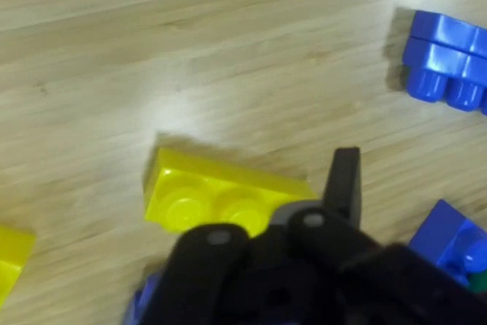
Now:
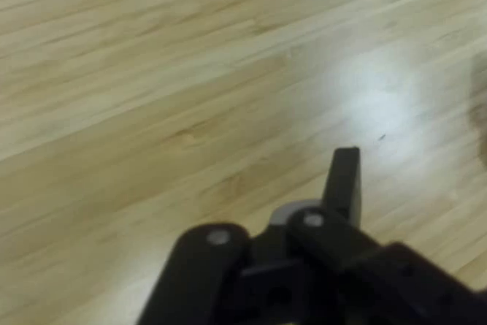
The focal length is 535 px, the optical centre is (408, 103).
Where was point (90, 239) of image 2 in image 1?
[105, 77]
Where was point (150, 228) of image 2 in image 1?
[142, 79]
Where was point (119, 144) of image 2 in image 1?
[129, 23]
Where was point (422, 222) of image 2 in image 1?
[329, 118]
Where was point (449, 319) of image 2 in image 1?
on the gripper
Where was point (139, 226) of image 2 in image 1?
[135, 76]
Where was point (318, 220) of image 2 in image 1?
on the gripper
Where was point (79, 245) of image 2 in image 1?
[98, 79]
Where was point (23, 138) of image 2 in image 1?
[73, 9]
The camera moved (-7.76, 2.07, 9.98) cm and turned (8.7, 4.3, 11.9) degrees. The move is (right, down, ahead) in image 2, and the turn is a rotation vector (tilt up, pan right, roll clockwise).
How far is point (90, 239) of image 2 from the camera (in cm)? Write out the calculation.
Same point in image 1: (105, 77)
Lens distortion: small
Without the rotation = (105, 77) rotated by (-8.7, -4.3, -11.9) degrees = (55, 230)
Disparity in x = 55 - 90 = -35 px
Pixels from centre = 55 - 408 = -353 px
Depth = (focal length * move right - pixels from centre * move ahead) / disparity = (535 * (-7.76) - (-353) * 9.98) / (-35) = (-4151.6 - (-3522.94)) / (-35) = -628.66 / (-35) = 18.0 cm
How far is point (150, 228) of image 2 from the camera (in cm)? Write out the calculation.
Same point in image 1: (142, 79)
Lens distortion: small
Without the rotation = (142, 79) rotated by (-8.7, -4.3, -11.9) degrees = (96, 224)
Disparity in x = 96 - 150 = -54 px
Pixels from centre = 96 - 408 = -312 px
Depth = (focal length * move right - pixels from centre * move ahead) / disparity = (535 * (-7.76) - (-312) * 9.98) / (-54) = (-4151.6 - (-3113.76)) / (-54) = -1037.84 / (-54) = 19.2 cm
